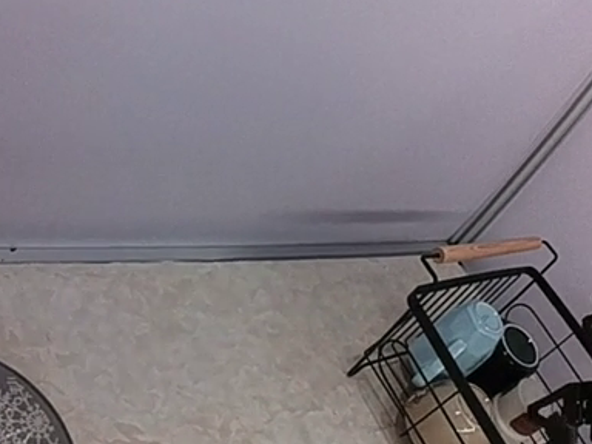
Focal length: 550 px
Prompt: I need the actual distance from the surface at x=28, y=73 to the surface at x=435, y=242, not the on-screen one. [centimetres]
Response: About 77.7 centimeters.

Prompt: Range to the surface at x=489, y=375 in centimetres?
Response: About 66.0 centimeters.

Prompt: The surface at x=534, y=443: less than 80 centimeters from camera? Yes or no?
Response: Yes.

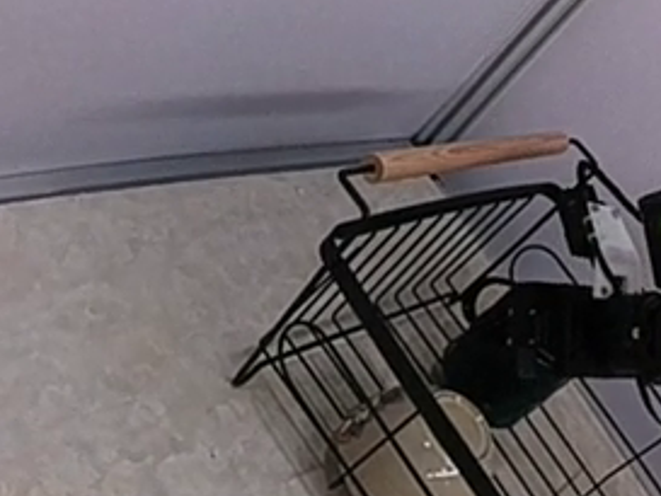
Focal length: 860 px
Prompt: I need the actual distance from the surface at x=194, y=117 to the surface at x=475, y=119, not the on-screen one. [centimetres]
Response: About 38.2 centimeters.

Prompt: Range to the surface at x=485, y=153 in centimetres?
Response: About 56.9 centimeters.

Prompt: The surface at x=194, y=117: less than 100 centimeters from camera? Yes or no?
Response: Yes.

